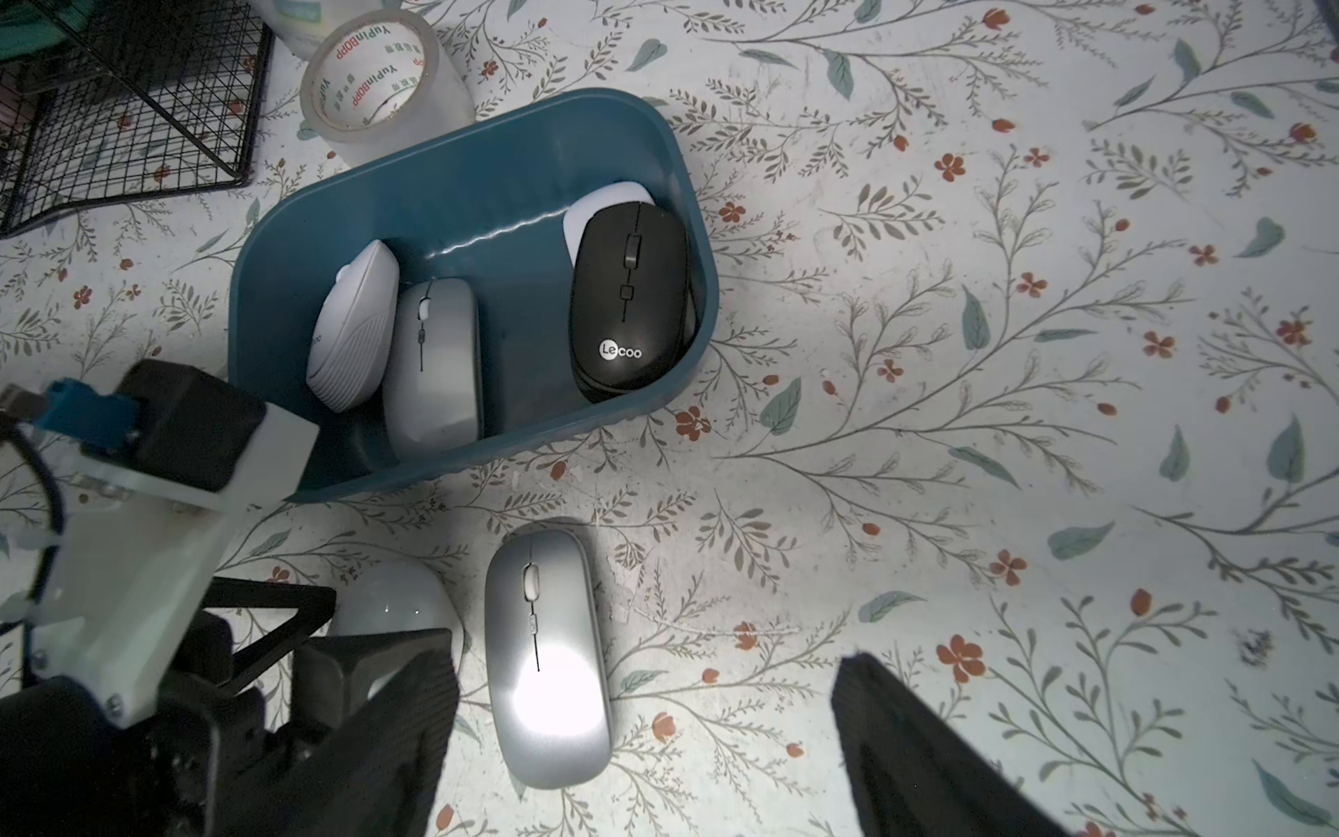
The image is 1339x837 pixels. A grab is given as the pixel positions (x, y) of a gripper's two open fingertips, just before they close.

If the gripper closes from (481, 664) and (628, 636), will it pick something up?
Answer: Yes

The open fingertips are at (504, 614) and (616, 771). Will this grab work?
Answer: No

